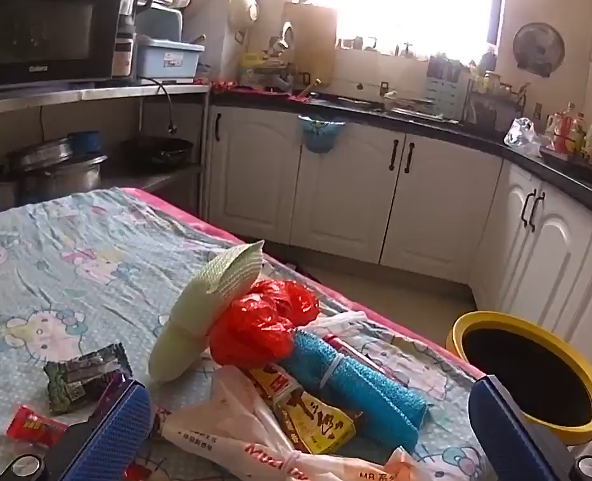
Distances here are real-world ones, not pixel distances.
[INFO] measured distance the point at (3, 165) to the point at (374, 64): 177.0 cm
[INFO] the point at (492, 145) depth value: 139.6 cm
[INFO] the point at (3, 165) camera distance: 92.7 cm
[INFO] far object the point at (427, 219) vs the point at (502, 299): The point at (427, 219)
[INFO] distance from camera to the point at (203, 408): 22.5 cm
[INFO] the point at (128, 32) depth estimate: 102.5 cm
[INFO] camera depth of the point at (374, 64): 191.5 cm
